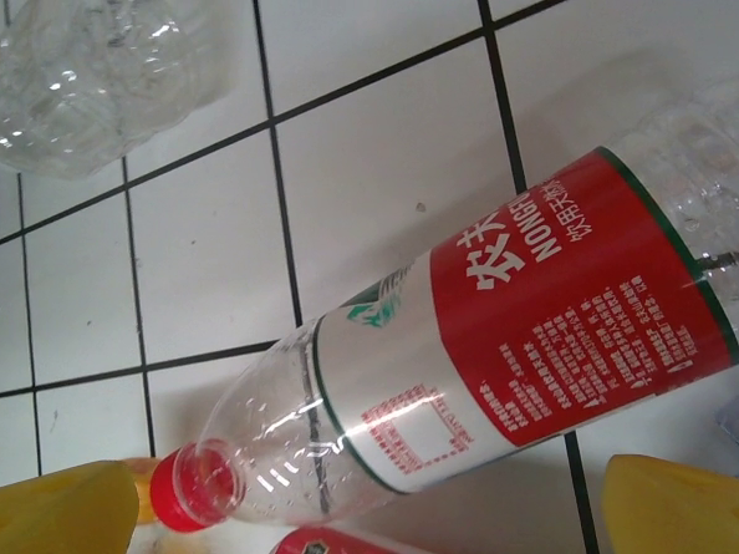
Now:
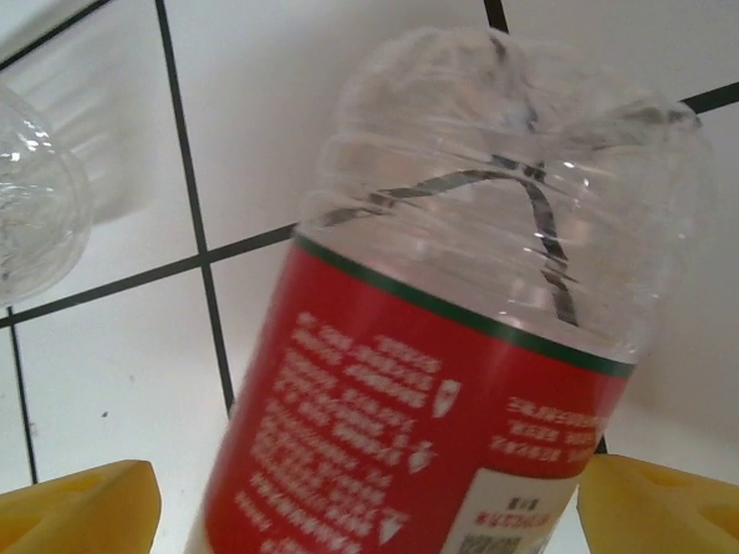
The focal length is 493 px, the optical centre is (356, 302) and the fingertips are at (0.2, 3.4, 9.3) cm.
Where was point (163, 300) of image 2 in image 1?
[239, 153]
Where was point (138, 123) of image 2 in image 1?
[229, 38]
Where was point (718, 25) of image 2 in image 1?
out of view
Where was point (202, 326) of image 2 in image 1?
[267, 170]
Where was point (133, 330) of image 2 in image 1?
[217, 179]
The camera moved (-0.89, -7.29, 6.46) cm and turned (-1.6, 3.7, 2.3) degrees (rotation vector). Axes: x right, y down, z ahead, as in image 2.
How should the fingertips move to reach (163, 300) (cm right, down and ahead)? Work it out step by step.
Same point in image 1: (239, 153)
Lens distortion: small
Without the rotation = (239, 153) rotated by (1.6, -3.7, -2.3) degrees = (197, 141)
Shift in y = 141 - 300 = -159 px
Pixels from centre = 141 - 302 = -161 px
Depth = (focal length * move down - pixels from centre * move ahead) / shift = (493 * (-7.29) - (-161) * 6.46) / (-159) = (-3593.97 - (-1040.06)) / (-159) = -2553.91 / (-159) = 16.1 cm
Right of the camera = (x - centre x) * depth / focal length = (163 - 356) * 16.1 / 493 = -6.3 cm
Down from the camera = (y - centre y) * depth / focal length = (300 - 302) * 16.1 / 493 = -0.1 cm
Offset = (right, down, depth) - fingertips = (-6.3, -0.1, 16.1) - (0.2, 3.4, 9.3) = (-6.5, -3.5, 6.8) cm
Would the fingertips close on that exact spot? no
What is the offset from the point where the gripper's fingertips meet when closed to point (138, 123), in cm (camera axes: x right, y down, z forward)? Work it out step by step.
Same point in image 1: (229, 38)
Lens distortion: small
Without the rotation = (229, 38) rotated by (1.6, -3.7, -2.3) degrees = (181, 21)
Shift in y = 21 - 123 = -102 px
Pixels from centre = 21 - 302 = -281 px
Depth = (focal length * move down - pixels from centre * move ahead) / shift = (493 * (-7.29) - (-281) * 6.46) / (-102) = (-3593.97 - (-1815.26)) / (-102) = -1778.71 / (-102) = 17.4 cm
Right of the camera = (x - centre x) * depth / focal length = (138 - 356) * 17.4 / 493 = -7.7 cm
Down from the camera = (y - centre y) * depth / focal length = (123 - 302) * 17.4 / 493 = -6.3 cm
Offset = (right, down, depth) - fingertips = (-7.7, -6.3, 17.4) - (0.2, 3.4, 9.3) = (-7.9, -9.7, 8.1) cm
Would the fingertips close on that exact spot? no
